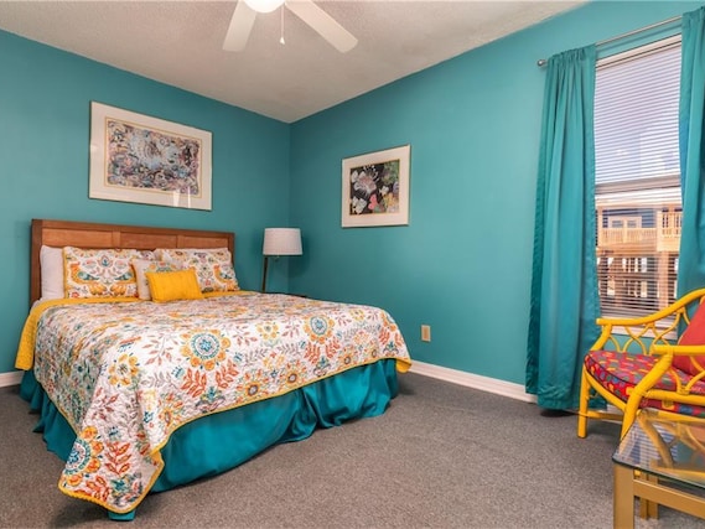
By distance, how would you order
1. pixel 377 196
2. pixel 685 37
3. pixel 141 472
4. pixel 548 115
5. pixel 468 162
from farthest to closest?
pixel 377 196
pixel 468 162
pixel 548 115
pixel 685 37
pixel 141 472

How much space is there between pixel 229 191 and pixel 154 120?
3.00 feet

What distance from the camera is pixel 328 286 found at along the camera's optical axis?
4104 millimetres

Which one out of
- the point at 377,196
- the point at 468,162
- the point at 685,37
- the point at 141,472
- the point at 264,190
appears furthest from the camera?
the point at 264,190

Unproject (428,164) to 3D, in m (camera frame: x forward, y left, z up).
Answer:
(3.20, -0.63, 0.84)

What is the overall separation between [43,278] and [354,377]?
7.78ft

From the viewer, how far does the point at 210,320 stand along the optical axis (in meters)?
1.97

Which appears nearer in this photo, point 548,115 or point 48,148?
point 548,115

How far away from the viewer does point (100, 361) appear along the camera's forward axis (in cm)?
150

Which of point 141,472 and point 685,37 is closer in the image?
point 141,472

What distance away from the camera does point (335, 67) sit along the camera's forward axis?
10.7 ft

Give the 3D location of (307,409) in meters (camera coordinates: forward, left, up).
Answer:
(2.10, 0.24, -0.78)

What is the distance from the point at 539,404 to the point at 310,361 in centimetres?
147

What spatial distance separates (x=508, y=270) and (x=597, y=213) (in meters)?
0.66

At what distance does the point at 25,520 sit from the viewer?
1396mm

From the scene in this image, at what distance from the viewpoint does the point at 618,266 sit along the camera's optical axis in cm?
230

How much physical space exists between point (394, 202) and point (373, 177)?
35cm

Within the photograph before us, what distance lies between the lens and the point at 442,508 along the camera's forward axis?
4.78 feet

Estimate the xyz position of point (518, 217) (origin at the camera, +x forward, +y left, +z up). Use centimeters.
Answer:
(269, -117, 33)

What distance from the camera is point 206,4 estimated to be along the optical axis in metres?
2.44

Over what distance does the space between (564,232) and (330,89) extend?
2498mm

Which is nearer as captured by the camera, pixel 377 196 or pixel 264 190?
pixel 377 196

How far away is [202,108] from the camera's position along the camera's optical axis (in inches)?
152
